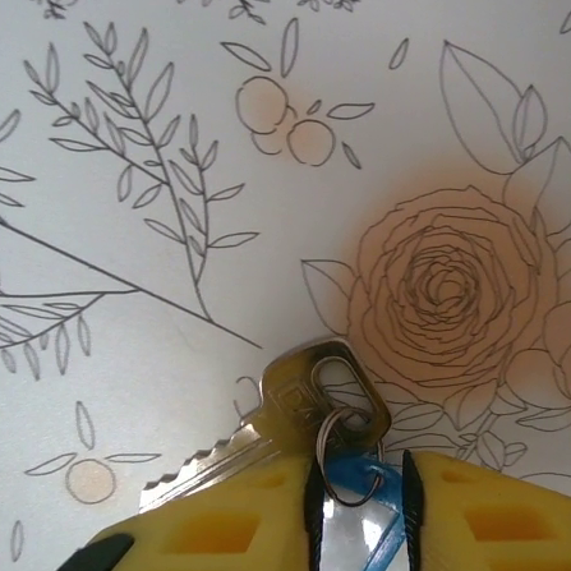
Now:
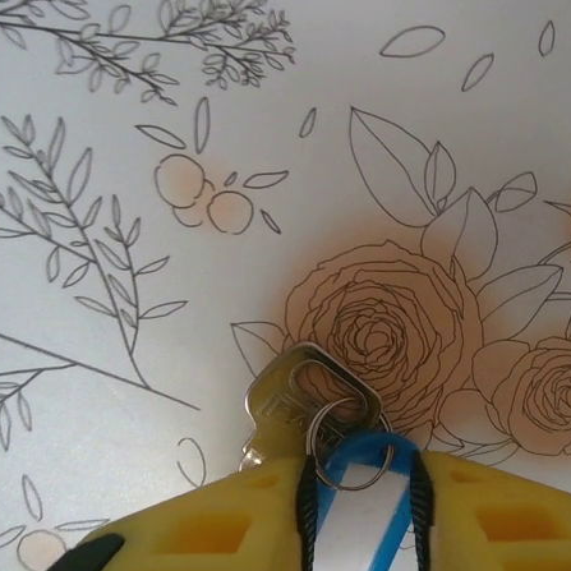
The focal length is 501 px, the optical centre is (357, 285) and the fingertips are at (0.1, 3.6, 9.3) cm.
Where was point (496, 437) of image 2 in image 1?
[561, 402]
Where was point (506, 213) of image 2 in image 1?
out of view
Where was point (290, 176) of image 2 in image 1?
[376, 110]
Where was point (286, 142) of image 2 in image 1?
[375, 73]
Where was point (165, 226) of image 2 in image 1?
[242, 152]
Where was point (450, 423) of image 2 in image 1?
[516, 383]
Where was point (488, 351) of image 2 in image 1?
[561, 312]
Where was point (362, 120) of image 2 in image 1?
[454, 56]
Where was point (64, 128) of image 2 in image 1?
[147, 39]
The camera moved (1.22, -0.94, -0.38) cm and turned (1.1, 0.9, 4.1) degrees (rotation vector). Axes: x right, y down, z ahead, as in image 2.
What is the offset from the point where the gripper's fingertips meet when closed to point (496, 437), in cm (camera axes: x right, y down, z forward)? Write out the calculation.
In image 1: (561, 402)
Lens distortion: small
Corrected for the turn = (561, 402) rotated by (-1.1, -0.9, -4.1) degrees = (561, 397)
Shift in x = 561 − 496 = 65 px
Pixels from centre = 561 − 357 = 204 px
Depth = (focal length × move right − pixels from centre × move ahead) ÷ shift = (501 × 1.22 − 204 × (-0.38)) ÷ 65 = (611.22 − (-77.52)) ÷ 65 = 688.74 ÷ 65 = 10.6 cm
Right of the camera = (x − centre x) × depth ÷ focal length = (496 − 357) × 10.6 ÷ 501 = 2.9 cm
Down from the camera = (y − centre y) × depth ÷ focal length = (437 − 285) × 10.6 ÷ 501 = 3.2 cm
From the fingertips = (right, down, depth) − fingertips = (2.9, 3.2, 10.6) − (0.1, 3.6, 9.3) = (2.8, -0.4, 1.3) cm
Between the fingers? maybe
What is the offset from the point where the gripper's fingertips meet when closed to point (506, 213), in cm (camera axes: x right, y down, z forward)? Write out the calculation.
In image 1: out of view, so can't triangulate
Estimated depth ≈ 9.9 cm
Right of the camera = (x − centre x) × depth ÷ focal length = (506 − 357) × 9.9 ÷ 501 = 2.9 cm
Down from the camera = (y − centre y) × depth ÷ focal length = (213 − 285) × 9.9 ÷ 501 = -1.4 cm
From the fingertips = (right, down, depth) − fingertips = (2.9, -1.4, 9.9) − (0.1, 3.6, 9.3) = (2.8, -5.0, 0.6) cm
Between the fingers? no
